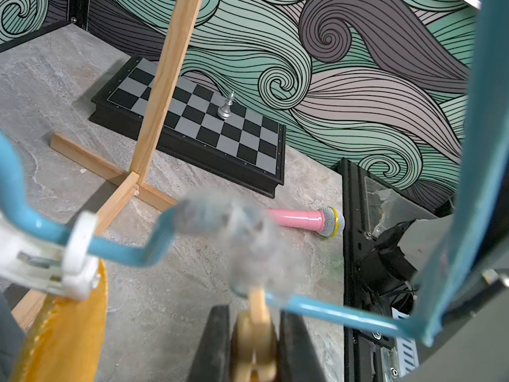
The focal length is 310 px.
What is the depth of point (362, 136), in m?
0.766
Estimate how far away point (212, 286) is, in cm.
42.4
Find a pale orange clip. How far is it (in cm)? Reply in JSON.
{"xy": [254, 345], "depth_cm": 7.5}
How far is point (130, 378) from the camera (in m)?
0.321
